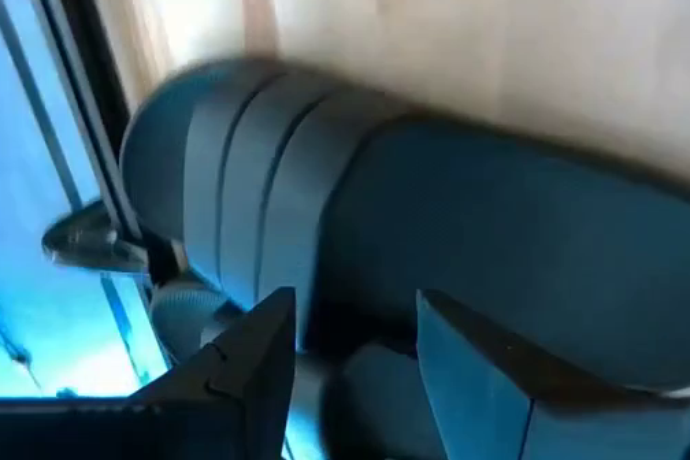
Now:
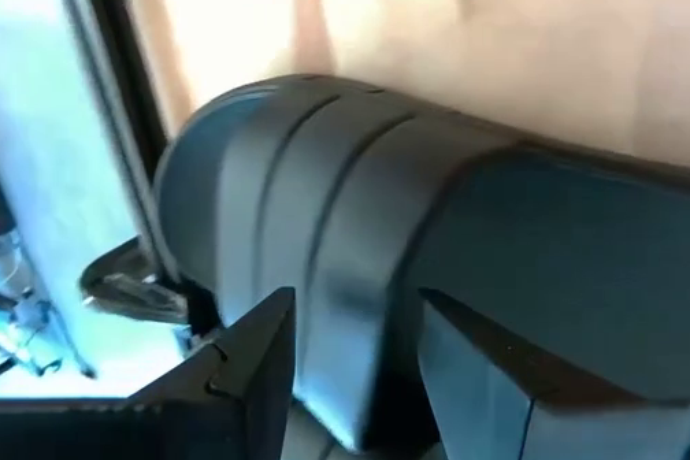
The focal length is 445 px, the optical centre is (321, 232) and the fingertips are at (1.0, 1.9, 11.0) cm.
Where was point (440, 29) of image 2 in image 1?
[362, 18]
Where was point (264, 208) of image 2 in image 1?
[224, 168]
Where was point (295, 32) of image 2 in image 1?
[245, 15]
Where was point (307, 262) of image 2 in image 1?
[259, 214]
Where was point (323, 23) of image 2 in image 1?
[269, 9]
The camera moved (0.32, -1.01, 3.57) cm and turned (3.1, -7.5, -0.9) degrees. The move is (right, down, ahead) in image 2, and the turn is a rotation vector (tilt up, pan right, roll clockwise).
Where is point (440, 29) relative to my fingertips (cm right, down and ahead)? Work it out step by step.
Match in image 1: (362, 18)
Lens distortion: small
With the camera's turn undone = (362, 18) rotated by (-3.1, 7.5, 0.9) degrees = (423, 44)
Disparity in x = 423 - 440 = -17 px
Pixels from centre = 423 - 321 = 102 px
Depth = (focal length * move right - pixels from centre * move ahead) / disparity = (445 * 0.32 - 102 * 3.57) / (-17) = (142.4 - 364.14) / (-17) = -221.74 / (-17) = 13.0 cm
Right of the camera = (x - centre x) * depth / focal length = (440 - 321) * 13.0 / 445 = 3.5 cm
Down from the camera = (y - centre y) * depth / focal length = (29 - 232) * 13.0 / 445 = -5.9 cm
Offset = (right, down, depth) - fingertips = (3.5, -5.9, 13.0) - (1.0, 1.9, 11.0) = (2.5, -7.8, 2.0) cm
Is that point where the fingertips would close? no
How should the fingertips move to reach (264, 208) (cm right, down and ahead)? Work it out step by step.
Match in image 1: (224, 168)
Lens distortion: small
With the camera's turn undone = (224, 168) rotated by (-3.1, 7.5, 0.9) degrees = (285, 192)
Disparity in x = 285 - 264 = 21 px
Pixels from centre = 285 - 321 = -36 px
Depth = (focal length * move right - pixels from centre * move ahead) / disparity = (445 * 0.32 - (-36) * 3.57) / 21 = (142.4 - (-128.52)) / 21 = 270.92 / 21 = 12.9 cm
Right of the camera = (x - centre x) * depth / focal length = (264 - 321) * 12.9 / 445 = -1.7 cm
Down from the camera = (y - centre y) * depth / focal length = (208 - 232) * 12.9 / 445 = -0.7 cm
Offset = (right, down, depth) - fingertips = (-1.7, -0.7, 12.9) - (1.0, 1.9, 11.0) = (-2.7, -2.6, 1.9) cm
Is that point where the fingertips would close? no
